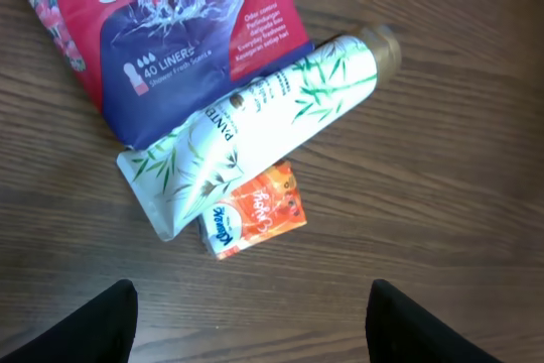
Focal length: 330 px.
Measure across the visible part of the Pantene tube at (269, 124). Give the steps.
True size: about 20.7 cm
Edge pixels: (139, 200), (399, 50)
Size in pixels = sqrt((399 - 139)^2 + (200 - 50)^2) = 300 px
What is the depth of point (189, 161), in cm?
19.4
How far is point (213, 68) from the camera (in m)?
0.181
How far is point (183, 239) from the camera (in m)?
0.248
